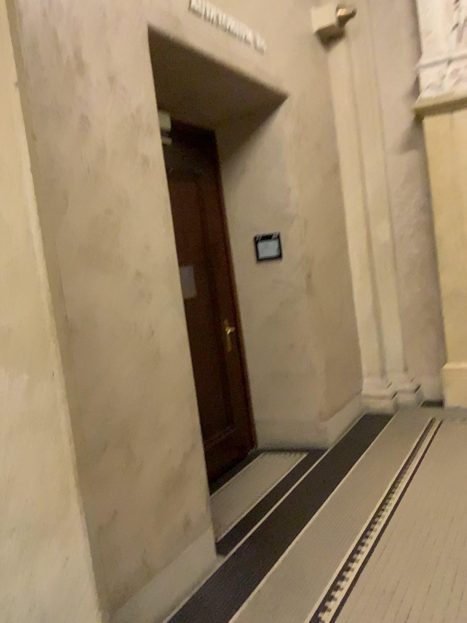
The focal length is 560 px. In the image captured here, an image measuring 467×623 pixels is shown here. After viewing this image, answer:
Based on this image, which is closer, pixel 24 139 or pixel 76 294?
pixel 24 139

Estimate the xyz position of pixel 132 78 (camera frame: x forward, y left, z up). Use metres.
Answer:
(2.54, 0.46, 1.06)

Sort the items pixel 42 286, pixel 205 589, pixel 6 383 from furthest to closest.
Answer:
pixel 205 589, pixel 42 286, pixel 6 383

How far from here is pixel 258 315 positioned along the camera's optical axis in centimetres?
441

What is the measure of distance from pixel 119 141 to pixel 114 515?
5.13 ft

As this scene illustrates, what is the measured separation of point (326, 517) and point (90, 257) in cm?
199

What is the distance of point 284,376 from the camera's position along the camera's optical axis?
4.40 m

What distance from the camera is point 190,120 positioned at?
3981 mm

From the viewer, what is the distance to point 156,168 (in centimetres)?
265

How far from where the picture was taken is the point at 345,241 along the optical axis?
16.3 ft

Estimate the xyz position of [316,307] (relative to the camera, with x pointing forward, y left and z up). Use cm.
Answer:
(437, -65, 3)

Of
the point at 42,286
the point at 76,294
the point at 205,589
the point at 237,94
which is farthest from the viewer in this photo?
the point at 237,94

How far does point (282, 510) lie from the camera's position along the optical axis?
10.9 feet

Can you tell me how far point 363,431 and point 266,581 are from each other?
2191 millimetres

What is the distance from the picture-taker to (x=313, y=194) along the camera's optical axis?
4.51 metres

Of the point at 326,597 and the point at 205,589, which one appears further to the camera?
the point at 205,589

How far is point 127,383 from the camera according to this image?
2.37m

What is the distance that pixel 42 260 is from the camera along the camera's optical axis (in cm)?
156

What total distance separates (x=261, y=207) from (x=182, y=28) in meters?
1.58

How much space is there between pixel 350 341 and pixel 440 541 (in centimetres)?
232

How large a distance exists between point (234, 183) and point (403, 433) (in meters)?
2.34

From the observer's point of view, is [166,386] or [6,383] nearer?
[6,383]

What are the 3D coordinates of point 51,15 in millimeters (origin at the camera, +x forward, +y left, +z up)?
(2106, 692, 1120)
